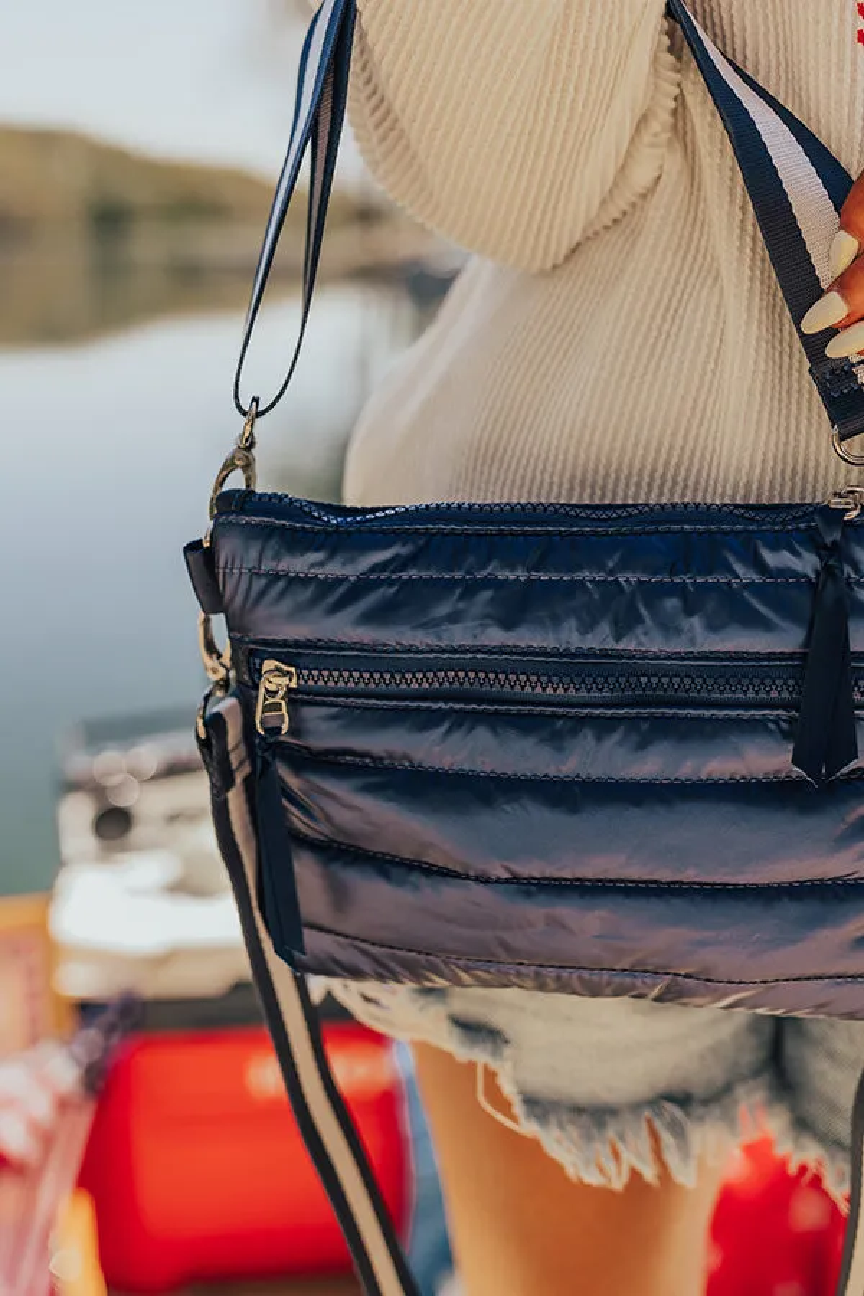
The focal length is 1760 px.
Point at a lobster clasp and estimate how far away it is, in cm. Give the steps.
Pixel: (239, 460)
Endpoints: (212, 519), (257, 396)
Size in the image = √((257 - 212)² + (519 - 396)²) = 131 px
Real size ≈ 4.7 cm
Depth = focal length × real size / size in the image = 1760 × 4.7 / 131 = 63.1 cm
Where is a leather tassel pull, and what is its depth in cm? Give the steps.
Pixel: (275, 861)
Endpoints: (264, 743), (287, 959)
Size in the image = √((287 - 264)² + (959 - 743)²) = 217 px
Real size ≈ 8.1 cm
Depth = focal length × real size / size in the image = 1760 × 8.1 / 217 = 65.7 cm
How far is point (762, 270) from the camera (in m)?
0.603
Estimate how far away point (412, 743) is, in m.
0.626
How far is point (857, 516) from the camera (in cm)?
58.3
